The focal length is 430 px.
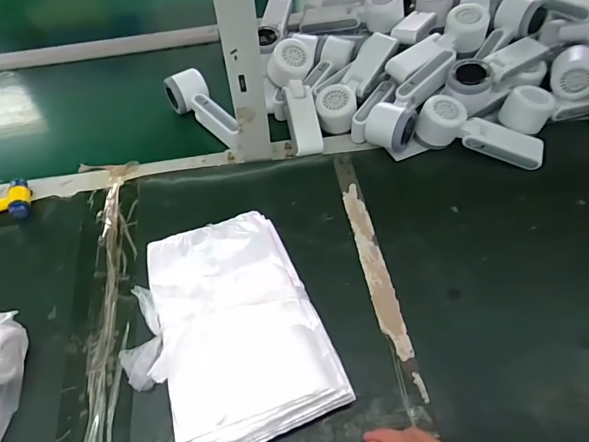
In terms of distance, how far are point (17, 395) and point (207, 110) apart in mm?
421

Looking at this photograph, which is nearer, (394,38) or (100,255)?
(100,255)

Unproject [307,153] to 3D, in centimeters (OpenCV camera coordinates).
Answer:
(1.8, -9.5, 59.9)

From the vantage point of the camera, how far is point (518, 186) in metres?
0.59

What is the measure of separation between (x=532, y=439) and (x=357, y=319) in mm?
249

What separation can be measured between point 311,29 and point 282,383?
1.866ft

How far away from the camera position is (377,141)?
23.11 inches

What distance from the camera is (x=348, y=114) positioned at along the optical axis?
60.2cm

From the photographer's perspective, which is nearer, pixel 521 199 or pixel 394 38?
pixel 521 199

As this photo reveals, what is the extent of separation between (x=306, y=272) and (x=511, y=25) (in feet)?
1.55

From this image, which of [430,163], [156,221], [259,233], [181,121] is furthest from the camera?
[181,121]

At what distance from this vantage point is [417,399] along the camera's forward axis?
433mm

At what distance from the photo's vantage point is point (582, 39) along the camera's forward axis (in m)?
0.61

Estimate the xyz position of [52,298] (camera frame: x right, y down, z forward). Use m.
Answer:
(-0.288, 0.091, 0.500)

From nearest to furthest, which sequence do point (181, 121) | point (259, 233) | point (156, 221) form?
point (259, 233), point (156, 221), point (181, 121)

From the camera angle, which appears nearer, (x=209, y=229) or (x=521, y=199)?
(x=209, y=229)

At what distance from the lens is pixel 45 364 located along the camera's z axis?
45.8 centimetres

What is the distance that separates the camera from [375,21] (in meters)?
0.68

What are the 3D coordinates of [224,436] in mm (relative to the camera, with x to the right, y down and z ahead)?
(-63, 193, 388)

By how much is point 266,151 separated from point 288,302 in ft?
0.75

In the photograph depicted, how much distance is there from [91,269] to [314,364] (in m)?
0.30

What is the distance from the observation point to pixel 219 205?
56.0cm

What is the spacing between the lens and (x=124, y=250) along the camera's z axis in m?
0.52
